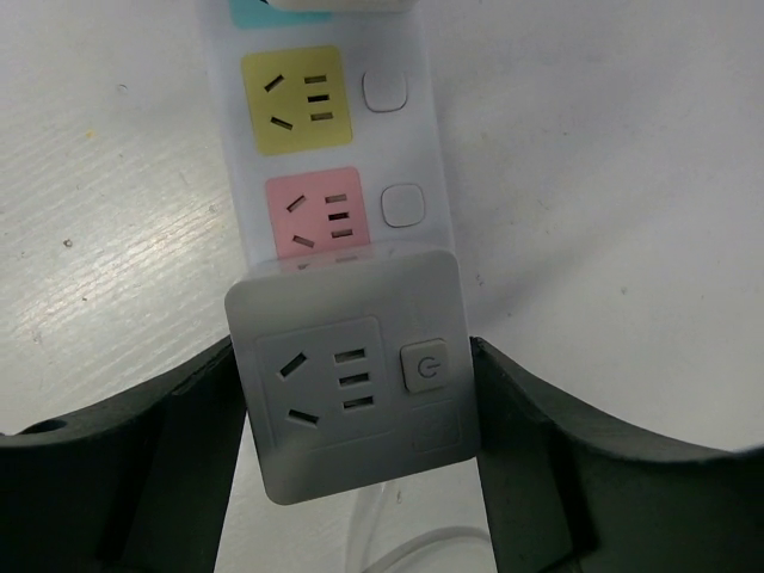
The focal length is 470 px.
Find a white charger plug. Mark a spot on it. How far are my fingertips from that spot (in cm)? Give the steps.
Where the fingertips would meet: at (361, 345), depth: about 14.9 cm
White charger plug: at (351, 340), depth: about 11.4 cm
Ahead = object depth - fingertip depth = 11.4 - 14.9 = -3.5 cm
Right of the fingertips: about -0.1 cm
Down from the fingertips: about -0.5 cm
Total distance = sqrt(ahead^2 + right^2 + down^2) = sqrt((-3.5)^2 + (-0.1)^2 + (-0.5)^2) = 3.5 cm
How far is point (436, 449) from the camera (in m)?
0.122
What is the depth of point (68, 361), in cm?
18.8
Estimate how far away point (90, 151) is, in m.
0.179
